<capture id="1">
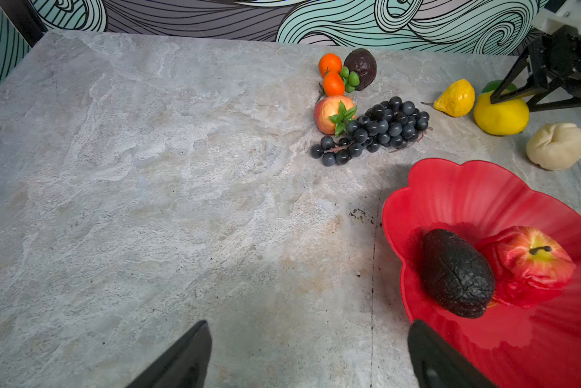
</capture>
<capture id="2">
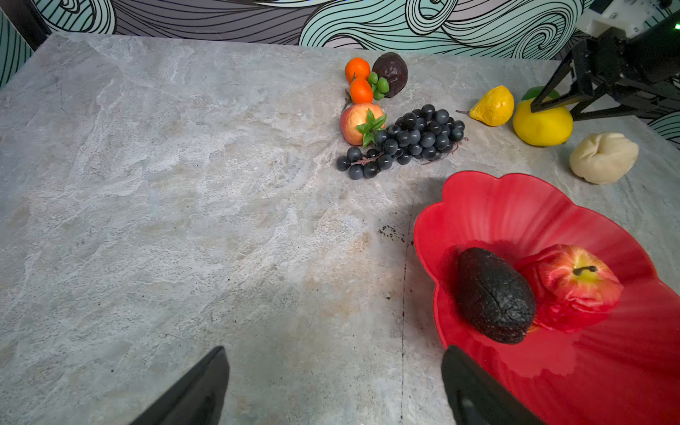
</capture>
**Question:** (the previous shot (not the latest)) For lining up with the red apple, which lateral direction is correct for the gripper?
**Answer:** Right

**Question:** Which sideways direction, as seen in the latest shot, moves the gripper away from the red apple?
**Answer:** Left

